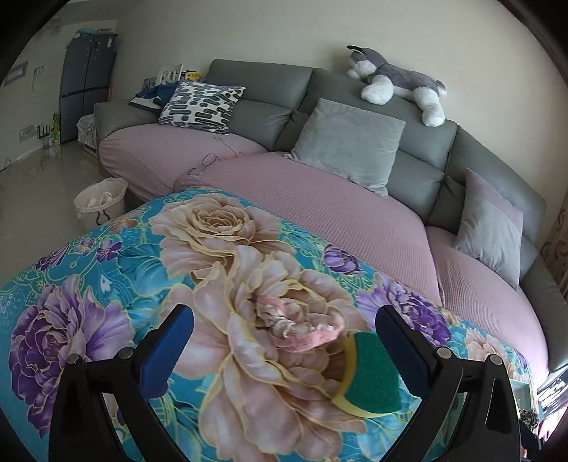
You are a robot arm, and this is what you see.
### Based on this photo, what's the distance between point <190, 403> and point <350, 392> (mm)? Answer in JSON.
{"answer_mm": 151}

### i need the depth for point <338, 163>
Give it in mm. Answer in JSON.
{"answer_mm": 724}

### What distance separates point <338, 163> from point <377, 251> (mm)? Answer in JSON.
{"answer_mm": 417}

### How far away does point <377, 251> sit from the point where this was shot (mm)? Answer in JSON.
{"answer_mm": 438}

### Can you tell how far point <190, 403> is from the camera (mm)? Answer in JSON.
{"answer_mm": 149}

